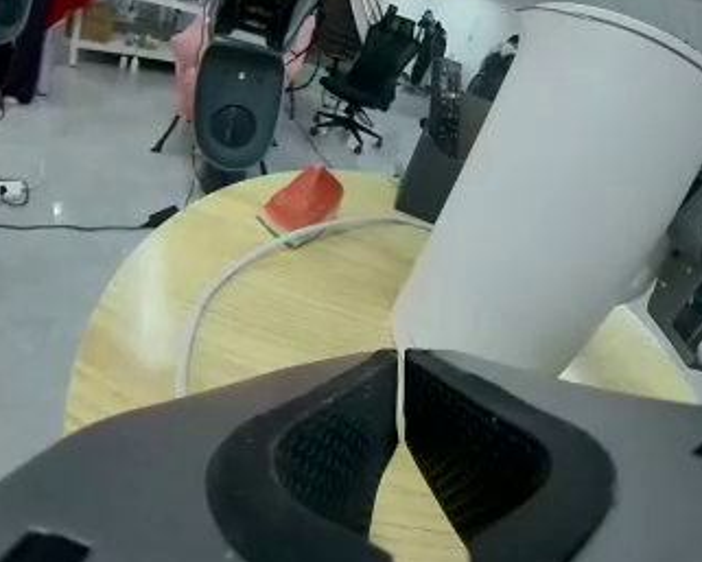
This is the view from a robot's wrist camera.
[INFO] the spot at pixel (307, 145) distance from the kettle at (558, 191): 2230 mm
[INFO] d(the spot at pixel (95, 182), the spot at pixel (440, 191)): 1532 mm
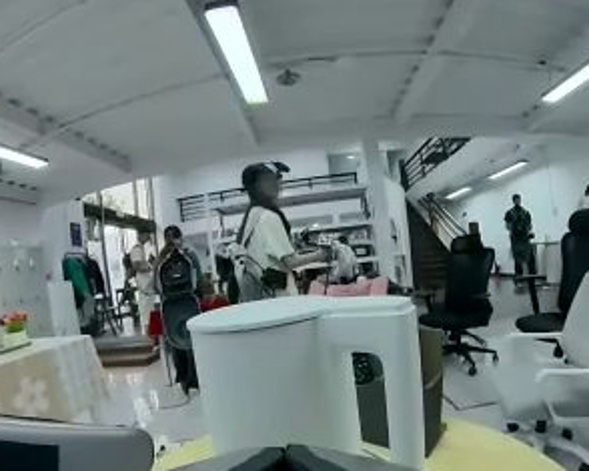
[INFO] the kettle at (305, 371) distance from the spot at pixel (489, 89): 4192 mm
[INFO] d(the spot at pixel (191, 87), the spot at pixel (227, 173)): 2051 mm
